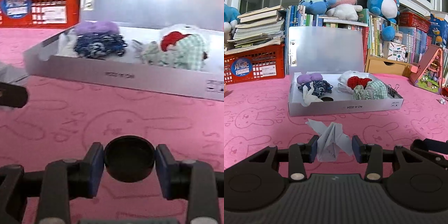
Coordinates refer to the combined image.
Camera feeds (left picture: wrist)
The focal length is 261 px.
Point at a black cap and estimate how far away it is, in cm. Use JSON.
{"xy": [129, 157], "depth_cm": 13.9}
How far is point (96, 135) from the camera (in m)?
0.243
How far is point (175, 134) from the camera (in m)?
0.245
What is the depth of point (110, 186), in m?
0.188
